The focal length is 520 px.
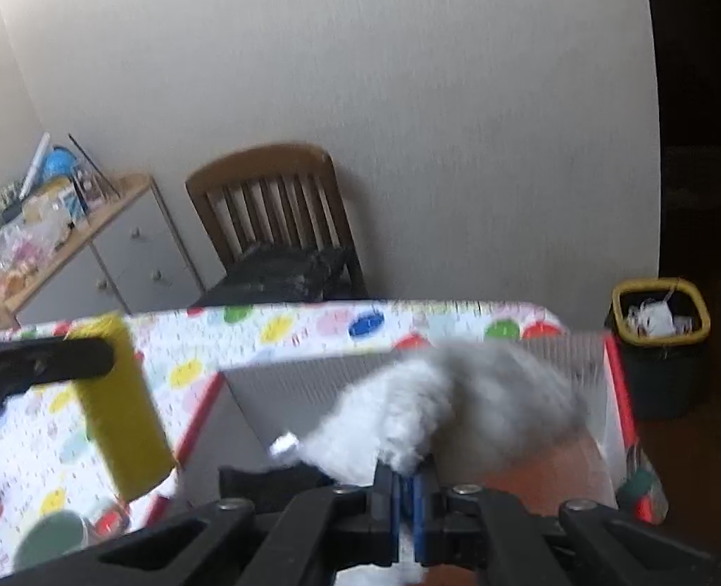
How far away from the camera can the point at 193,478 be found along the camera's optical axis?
31.2 centimetres

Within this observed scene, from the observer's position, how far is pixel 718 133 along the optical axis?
2200 millimetres

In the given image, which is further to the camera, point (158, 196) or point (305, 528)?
point (158, 196)

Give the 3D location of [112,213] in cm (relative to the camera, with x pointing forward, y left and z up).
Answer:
(121.4, 62.7, 21.1)

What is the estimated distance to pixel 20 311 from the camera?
36.06 inches

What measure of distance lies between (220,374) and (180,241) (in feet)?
3.91

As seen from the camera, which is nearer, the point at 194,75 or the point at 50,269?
the point at 50,269

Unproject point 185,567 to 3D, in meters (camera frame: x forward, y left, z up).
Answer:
(0.065, 0.026, -0.038)

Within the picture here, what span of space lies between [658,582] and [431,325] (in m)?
0.46

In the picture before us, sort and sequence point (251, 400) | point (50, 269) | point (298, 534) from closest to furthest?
point (298, 534), point (251, 400), point (50, 269)

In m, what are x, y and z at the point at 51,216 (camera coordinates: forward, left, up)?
(1.048, 0.710, 0.189)

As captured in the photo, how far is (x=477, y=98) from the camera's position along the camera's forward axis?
1.06 meters

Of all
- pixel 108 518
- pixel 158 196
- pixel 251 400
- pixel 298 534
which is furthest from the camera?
pixel 158 196

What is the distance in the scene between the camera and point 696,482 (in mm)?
961

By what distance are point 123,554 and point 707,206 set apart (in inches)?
94.78

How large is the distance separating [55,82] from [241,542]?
157.8 cm

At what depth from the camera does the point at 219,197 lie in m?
1.34

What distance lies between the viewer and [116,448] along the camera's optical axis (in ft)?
0.69

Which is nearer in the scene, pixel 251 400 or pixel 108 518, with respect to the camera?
pixel 251 400

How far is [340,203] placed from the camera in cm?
116.0

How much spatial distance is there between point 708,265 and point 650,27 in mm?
1062

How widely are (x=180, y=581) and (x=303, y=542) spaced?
0.069 ft

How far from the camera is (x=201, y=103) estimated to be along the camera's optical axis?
1.21 m
